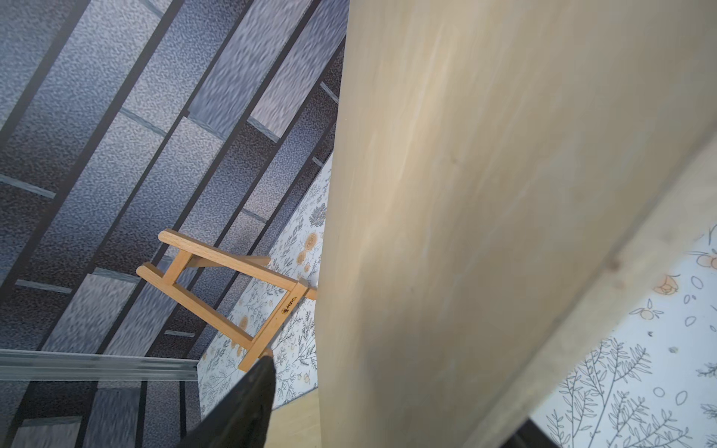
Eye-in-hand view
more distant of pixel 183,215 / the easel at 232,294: The easel at 232,294.
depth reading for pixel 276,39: 54.3 cm.
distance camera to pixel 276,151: 62.8 cm.
